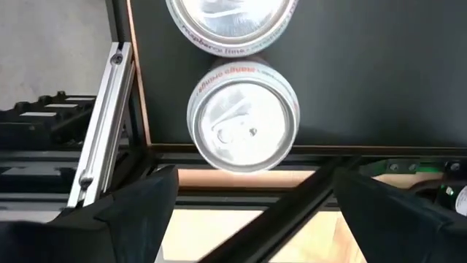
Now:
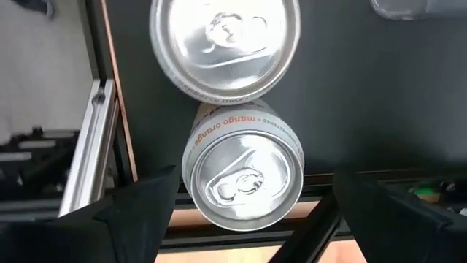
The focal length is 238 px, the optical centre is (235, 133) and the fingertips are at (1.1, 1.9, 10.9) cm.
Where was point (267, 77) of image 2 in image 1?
[267, 28]
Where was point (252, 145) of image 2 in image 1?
[249, 93]
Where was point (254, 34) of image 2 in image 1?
out of view
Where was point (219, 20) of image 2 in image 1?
out of view
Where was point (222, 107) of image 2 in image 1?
[227, 62]
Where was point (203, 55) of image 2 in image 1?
[209, 4]
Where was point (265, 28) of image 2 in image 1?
out of view
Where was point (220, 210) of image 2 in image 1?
[219, 153]
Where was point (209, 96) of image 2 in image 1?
[212, 45]
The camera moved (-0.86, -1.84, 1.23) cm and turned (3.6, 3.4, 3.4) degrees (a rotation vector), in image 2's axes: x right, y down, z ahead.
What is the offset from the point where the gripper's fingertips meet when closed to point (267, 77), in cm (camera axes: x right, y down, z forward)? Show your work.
In image 1: (267, 28)
Lens distortion: small
Without the rotation = (267, 28) rotated by (-3.6, -3.4, -3.4) degrees = (246, 45)
Parallax in y = 45 − 77 = -32 px
Pixels from centre = 45 − 133 = -88 px
Depth = (focal length × move down − pixels from centre × move ahead) ÷ parallax = (238 × (-1.84) − (-88) × 1.23) ÷ (-32) = (-437.92 − (-108.24)) ÷ (-32) = -329.68 ÷ (-32) = 10.3 cm
Right of the camera = (x − centre x) × depth ÷ focal length = (267 − 235) × 10.3 ÷ 238 = 1.4 cm
Down from the camera = (y − centre y) × depth ÷ focal length = (77 − 133) × 10.3 ÷ 238 = -2.4 cm
Offset = (right, down, depth) − fingertips = (1.4, -2.4, 10.3) − (1.1, 1.9, 10.9) = (0.3, -4.3, -0.6) cm
Would the fingertips close on that exact spot? no
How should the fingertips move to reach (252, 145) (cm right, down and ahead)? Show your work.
In image 1: (249, 93)
Lens distortion: small
Without the rotation = (249, 93) rotated by (-3.6, -3.4, -3.4) degrees = (233, 108)
Parallax in y = 108 − 145 = -37 px
Pixels from centre = 108 − 133 = -25 px
Depth = (focal length × move down − pixels from centre × move ahead) ÷ parallax = (238 × (-1.84) − (-25) × 1.23) ÷ (-37) = (-437.92 − (-30.75)) ÷ (-37) = -407.17 ÷ (-37) = 11.0 cm
Right of the camera = (x − centre x) × depth ÷ focal length = (252 − 235) × 11.0 ÷ 238 = 0.8 cm
Down from the camera = (y − centre y) × depth ÷ focal length = (145 − 133) × 11.0 ÷ 238 = 0.6 cm
Offset = (right, down, depth) − fingertips = (0.8, 0.6, 11.0) − (1.1, 1.9, 10.9) = (-0.3, -1.3, 0.1) cm
Would the fingertips close on that exact spot? maybe
